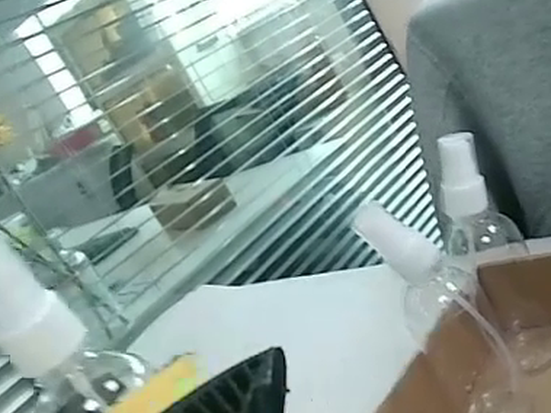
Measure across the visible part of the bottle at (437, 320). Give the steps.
True size ≈ 3.7 cm
Opposite edges: (413, 334), (478, 298)
Size in pixels = √((478 − 413)² + (334 − 298)²) = 74 px
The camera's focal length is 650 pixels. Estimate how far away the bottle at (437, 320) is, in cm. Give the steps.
Depth = focal length × true size / size in pixels = 650 × 3.7 / 74 = 32.5 cm
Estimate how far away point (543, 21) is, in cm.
44.8
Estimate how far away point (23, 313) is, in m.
0.188
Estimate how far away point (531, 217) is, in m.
0.556
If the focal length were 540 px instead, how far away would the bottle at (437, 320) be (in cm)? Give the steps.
Depth = focal length × true size / size in pixels = 540 × 3.7 / 74 = 27.0 cm
